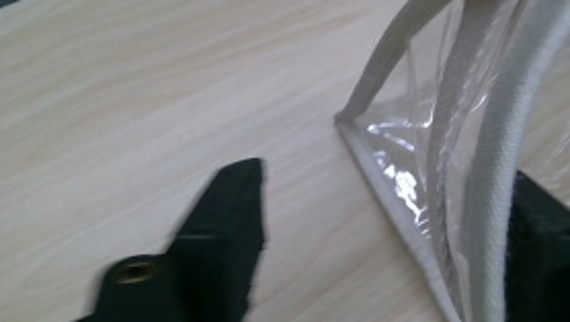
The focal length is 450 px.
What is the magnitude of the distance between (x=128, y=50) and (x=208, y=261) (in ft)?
0.815

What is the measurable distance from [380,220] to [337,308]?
5.3cm

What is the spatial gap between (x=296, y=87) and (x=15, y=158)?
16.9cm

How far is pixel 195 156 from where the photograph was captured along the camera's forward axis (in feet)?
0.867

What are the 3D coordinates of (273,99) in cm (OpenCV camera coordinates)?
(-0.6, -3.7, 27.2)

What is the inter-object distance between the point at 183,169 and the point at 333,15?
0.136m

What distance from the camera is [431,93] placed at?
0.264 m

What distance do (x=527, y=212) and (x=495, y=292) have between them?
16 millimetres

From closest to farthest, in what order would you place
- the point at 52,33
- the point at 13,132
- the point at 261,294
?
the point at 261,294 < the point at 13,132 < the point at 52,33

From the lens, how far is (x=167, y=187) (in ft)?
0.850

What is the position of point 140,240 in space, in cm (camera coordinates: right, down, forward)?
(-7.8, 4.4, 25.0)

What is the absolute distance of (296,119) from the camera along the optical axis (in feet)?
0.875

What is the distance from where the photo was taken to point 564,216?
0.074m

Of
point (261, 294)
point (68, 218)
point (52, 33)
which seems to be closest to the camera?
point (261, 294)

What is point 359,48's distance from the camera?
0.918 feet

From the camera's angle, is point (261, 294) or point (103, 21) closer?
point (261, 294)

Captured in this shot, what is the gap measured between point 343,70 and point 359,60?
0.50 inches

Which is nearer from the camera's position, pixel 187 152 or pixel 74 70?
pixel 187 152

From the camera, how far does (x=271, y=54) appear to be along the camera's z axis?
11.16 inches

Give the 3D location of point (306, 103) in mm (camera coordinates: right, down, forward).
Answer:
(14, -34, 270)

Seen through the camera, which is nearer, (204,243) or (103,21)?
(204,243)

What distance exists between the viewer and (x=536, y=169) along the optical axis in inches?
9.54

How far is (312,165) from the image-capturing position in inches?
10.08
